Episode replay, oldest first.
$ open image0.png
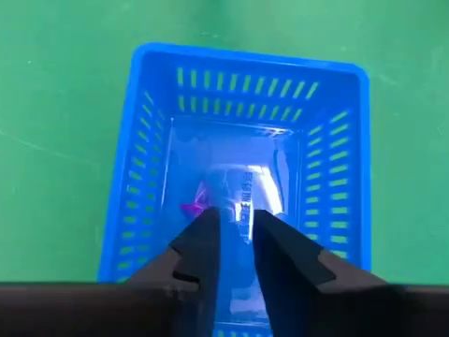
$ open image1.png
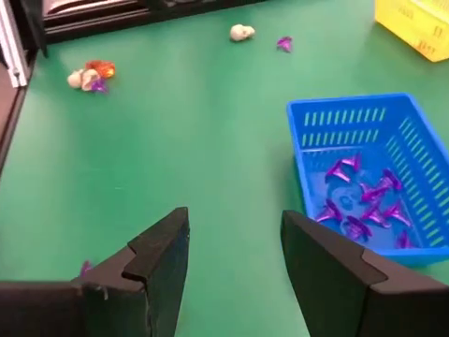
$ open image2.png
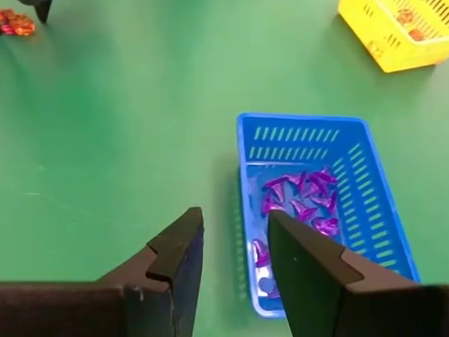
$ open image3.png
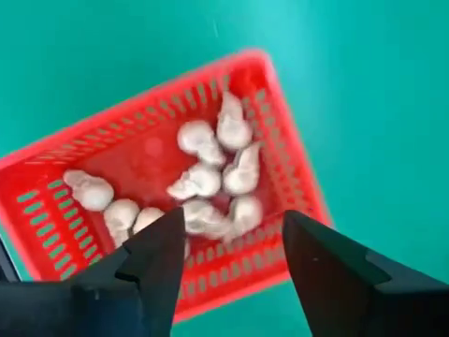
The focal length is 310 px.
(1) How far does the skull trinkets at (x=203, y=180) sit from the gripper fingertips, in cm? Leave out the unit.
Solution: 6.3
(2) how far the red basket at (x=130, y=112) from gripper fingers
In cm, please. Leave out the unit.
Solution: 6.7
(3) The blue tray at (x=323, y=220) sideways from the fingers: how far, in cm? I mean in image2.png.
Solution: 9.0 to the right
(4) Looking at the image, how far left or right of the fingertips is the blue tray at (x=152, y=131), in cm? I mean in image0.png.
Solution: 4.1 to the left
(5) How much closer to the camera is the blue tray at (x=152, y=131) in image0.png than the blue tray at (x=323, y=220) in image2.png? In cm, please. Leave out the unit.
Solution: 10.4
